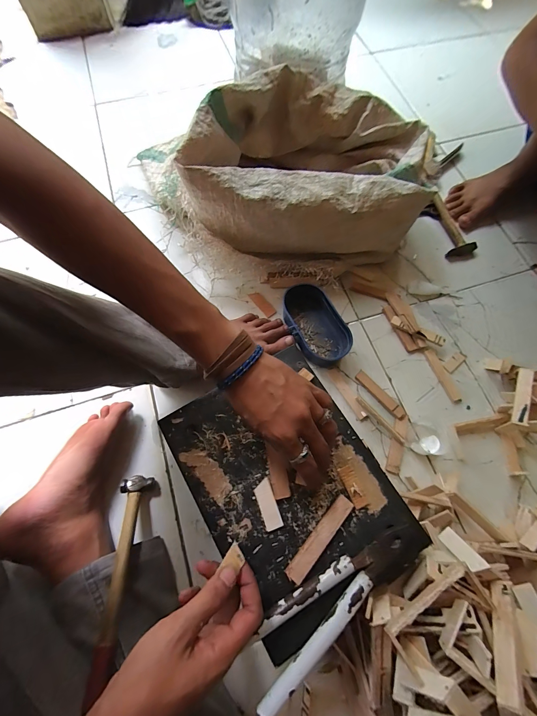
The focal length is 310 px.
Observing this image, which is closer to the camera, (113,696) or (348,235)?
(113,696)

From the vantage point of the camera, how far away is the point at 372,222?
1.710 feet

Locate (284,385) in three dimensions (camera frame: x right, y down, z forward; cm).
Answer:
(1.6, 2.6, 29.7)

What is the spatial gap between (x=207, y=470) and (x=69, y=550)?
0.752 ft

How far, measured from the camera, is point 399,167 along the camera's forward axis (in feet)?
1.747

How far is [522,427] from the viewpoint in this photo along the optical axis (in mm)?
461

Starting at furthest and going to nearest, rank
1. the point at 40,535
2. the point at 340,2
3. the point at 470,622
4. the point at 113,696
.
the point at 340,2
the point at 40,535
the point at 470,622
the point at 113,696

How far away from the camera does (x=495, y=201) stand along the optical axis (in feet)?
2.131

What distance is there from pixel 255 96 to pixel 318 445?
51.2cm

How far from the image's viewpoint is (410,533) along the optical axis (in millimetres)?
331

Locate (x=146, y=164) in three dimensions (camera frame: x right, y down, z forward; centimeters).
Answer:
(-27.3, -43.2, 68.4)

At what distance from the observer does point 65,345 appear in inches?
10.20

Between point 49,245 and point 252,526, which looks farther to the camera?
point 252,526

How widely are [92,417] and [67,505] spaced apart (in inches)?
5.18

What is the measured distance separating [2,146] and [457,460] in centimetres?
62.6

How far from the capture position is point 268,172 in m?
0.485

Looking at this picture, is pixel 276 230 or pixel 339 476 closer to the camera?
pixel 339 476

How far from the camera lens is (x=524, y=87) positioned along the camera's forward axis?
51.3cm

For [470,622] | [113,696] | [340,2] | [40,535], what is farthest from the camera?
[340,2]

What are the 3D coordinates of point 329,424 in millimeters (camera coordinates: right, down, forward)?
(63, 68, 314)

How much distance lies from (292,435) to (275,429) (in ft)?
0.054

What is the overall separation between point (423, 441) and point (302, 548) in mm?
284

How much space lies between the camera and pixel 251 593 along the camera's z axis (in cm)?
28.6
